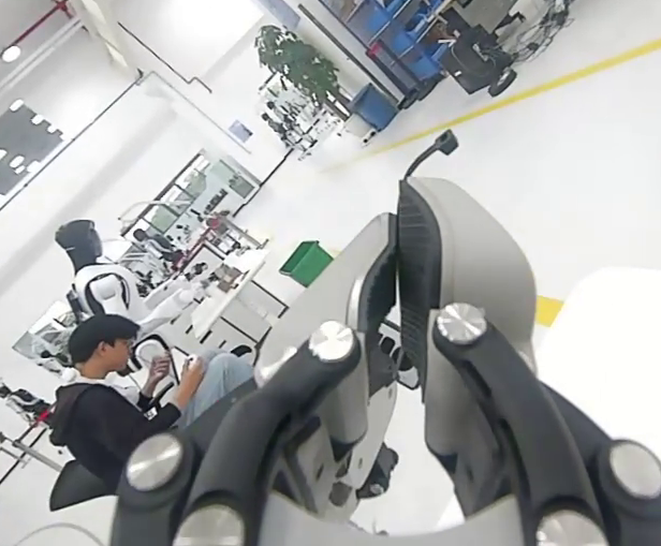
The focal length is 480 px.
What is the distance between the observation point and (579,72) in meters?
2.45

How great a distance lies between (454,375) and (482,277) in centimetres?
2.4

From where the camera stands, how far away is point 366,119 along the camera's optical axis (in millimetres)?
5569

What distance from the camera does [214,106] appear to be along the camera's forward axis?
6705 millimetres

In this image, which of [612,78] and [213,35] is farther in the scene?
[213,35]

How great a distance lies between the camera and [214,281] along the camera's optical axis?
2866 millimetres

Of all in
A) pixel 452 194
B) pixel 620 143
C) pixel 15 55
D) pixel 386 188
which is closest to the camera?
pixel 452 194

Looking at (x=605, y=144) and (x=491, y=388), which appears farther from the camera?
(x=605, y=144)

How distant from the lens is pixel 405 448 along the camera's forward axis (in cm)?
175.2

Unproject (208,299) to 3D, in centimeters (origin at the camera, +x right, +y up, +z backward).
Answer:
(-67.1, -12.5, -291.7)

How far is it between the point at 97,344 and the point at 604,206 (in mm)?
1991

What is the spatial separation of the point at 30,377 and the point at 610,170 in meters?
6.81

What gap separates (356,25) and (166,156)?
3.24 metres

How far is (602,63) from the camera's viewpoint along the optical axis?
2275 mm

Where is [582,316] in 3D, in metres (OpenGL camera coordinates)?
(0.284, -0.048, -0.511)

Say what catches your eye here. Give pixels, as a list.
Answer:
- zip tie (444, 145)

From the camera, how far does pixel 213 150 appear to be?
683.5 cm

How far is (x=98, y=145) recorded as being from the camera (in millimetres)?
6490
